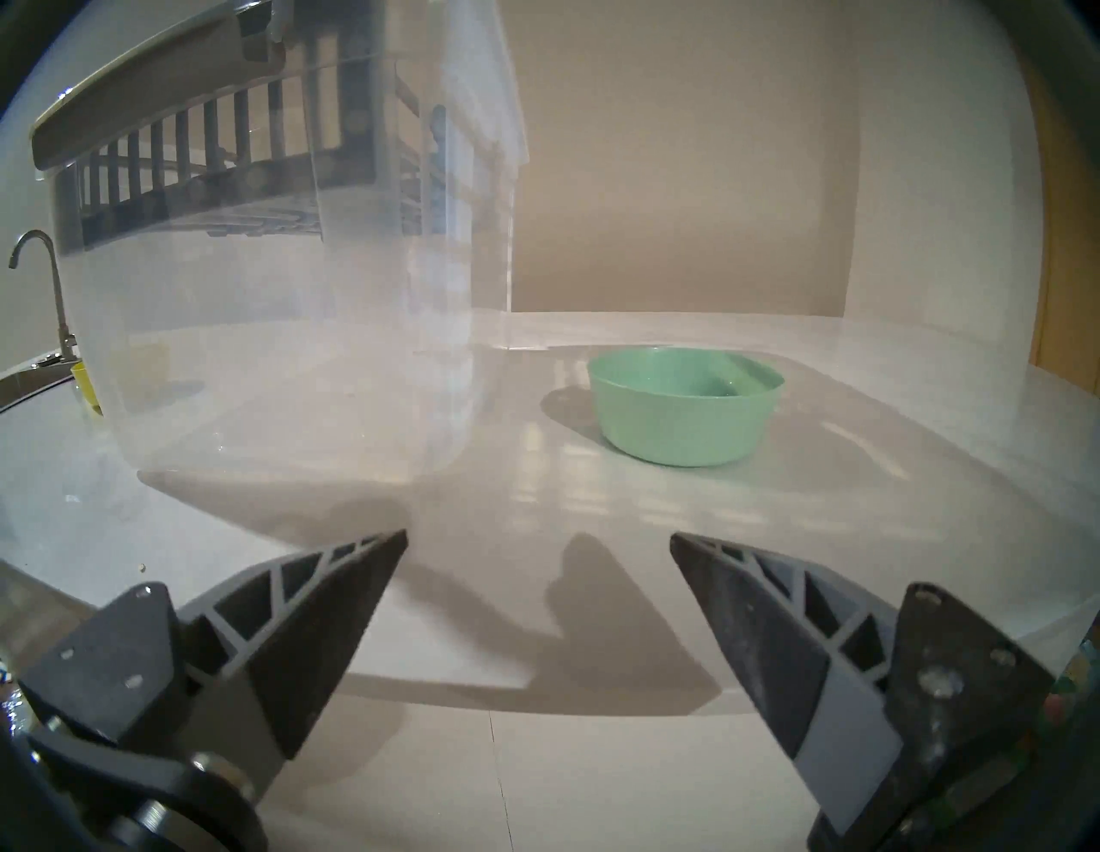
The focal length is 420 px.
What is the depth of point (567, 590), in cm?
14.9
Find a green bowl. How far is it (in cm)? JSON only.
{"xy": [677, 406], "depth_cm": 20.6}
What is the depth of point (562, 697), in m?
0.11
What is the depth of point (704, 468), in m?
0.23
